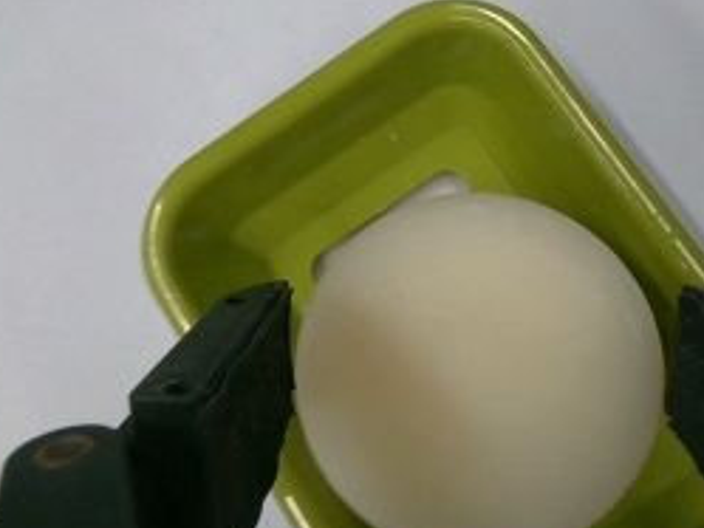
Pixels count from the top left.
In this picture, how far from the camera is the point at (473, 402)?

9.7 centimeters

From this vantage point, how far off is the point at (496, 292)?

9.9 centimeters

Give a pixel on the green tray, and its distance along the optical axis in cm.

(247, 193), 13.5 centimeters

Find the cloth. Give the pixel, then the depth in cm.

I can't see the cloth here.

